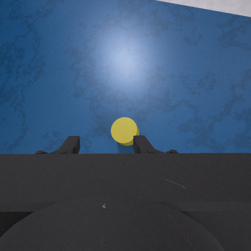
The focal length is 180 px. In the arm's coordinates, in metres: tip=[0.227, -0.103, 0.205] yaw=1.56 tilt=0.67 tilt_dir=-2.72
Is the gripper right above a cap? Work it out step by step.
Cap: pixel (124, 131)
Spot straight below the gripper: (131, 156)
Gap right in the image: about -0.002 m
Gap up in the image: about 0.033 m
Image right, in the arm's axes = (cos(yaw), sin(yaw)) = (cos(1.56), sin(1.56)) = (0.011, 1.000)
Image up, in the arm's axes = (-sin(yaw), cos(yaw)) = (-1.000, 0.011)
Move = gap right * image right + gap up * image up = -0.002 * (0.011, 1.000) + 0.033 * (-1.000, 0.011) = (-0.033, -0.002) m
Goal = tip + move = (0.227, -0.103) + (-0.033, -0.002) = (0.194, -0.105) m
Distance to move = sqrt((-0.033)^2 + (-0.002)^2) = 0.033 m
Lined up (within 0.02 m)? 0.033 >= 0.02, so no
